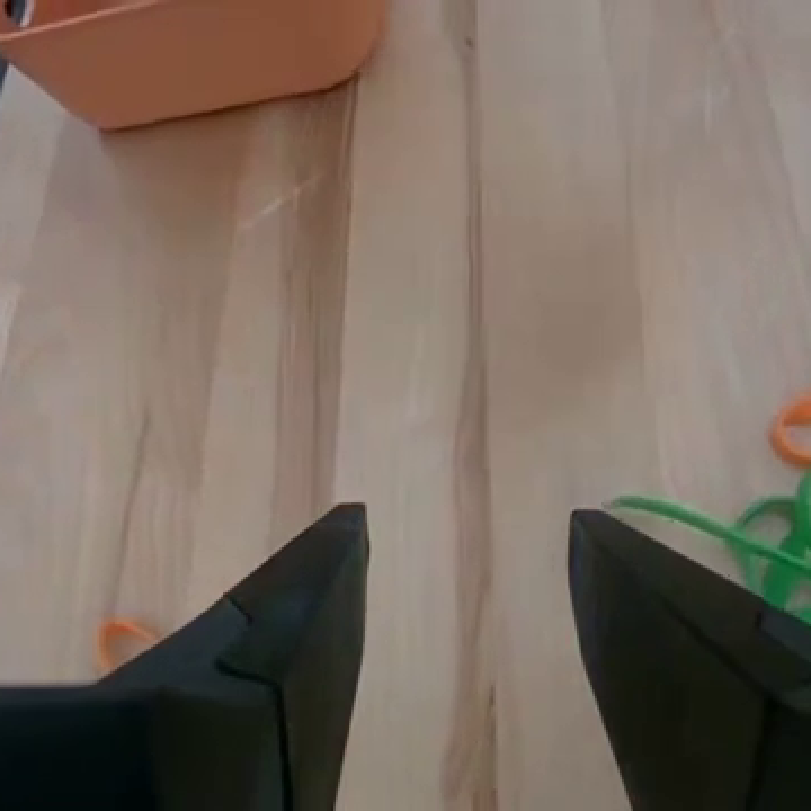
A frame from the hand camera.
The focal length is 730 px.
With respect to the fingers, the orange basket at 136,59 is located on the left.
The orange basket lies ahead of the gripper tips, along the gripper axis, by 194mm.
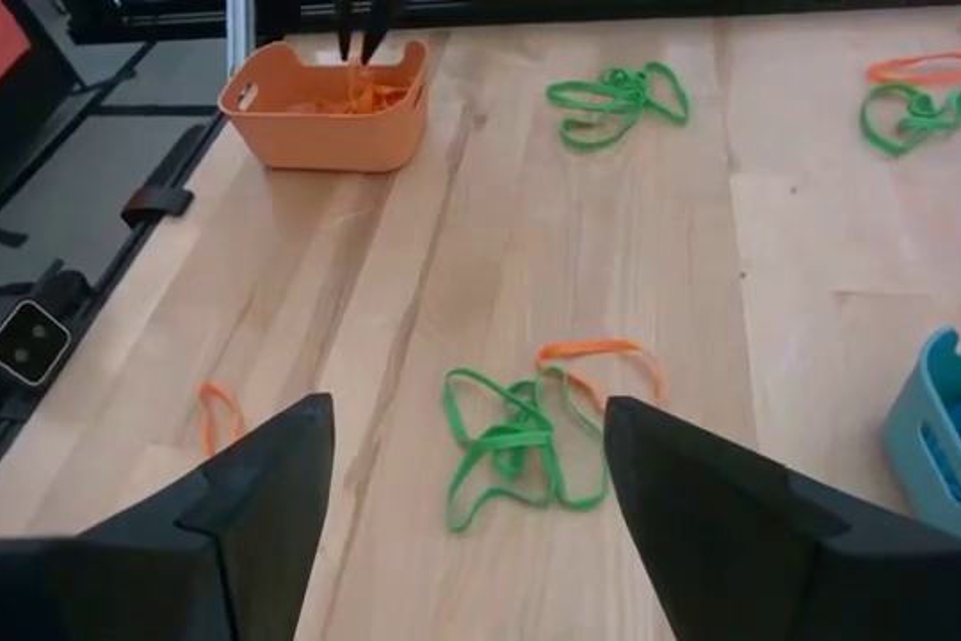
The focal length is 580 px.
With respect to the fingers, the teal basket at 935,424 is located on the right.
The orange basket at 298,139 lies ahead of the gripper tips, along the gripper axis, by 355mm.
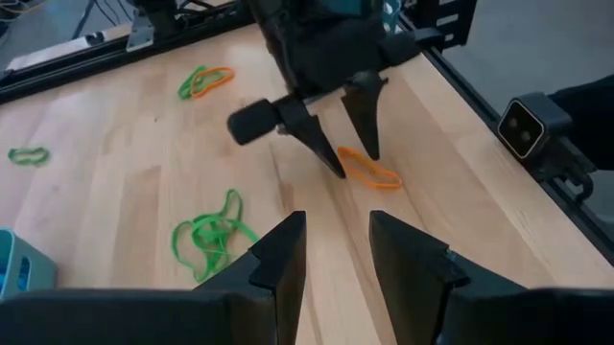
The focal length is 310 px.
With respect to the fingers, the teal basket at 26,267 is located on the left.
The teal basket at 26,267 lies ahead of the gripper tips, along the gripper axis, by 140mm.
